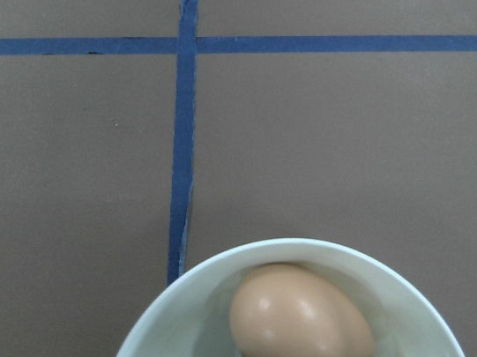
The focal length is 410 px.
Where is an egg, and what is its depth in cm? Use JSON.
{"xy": [294, 322], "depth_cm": 14.8}
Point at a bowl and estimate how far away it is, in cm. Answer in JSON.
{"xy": [182, 332], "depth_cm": 16.7}
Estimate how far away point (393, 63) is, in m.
0.220
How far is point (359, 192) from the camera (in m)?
0.199
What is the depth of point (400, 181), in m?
0.202
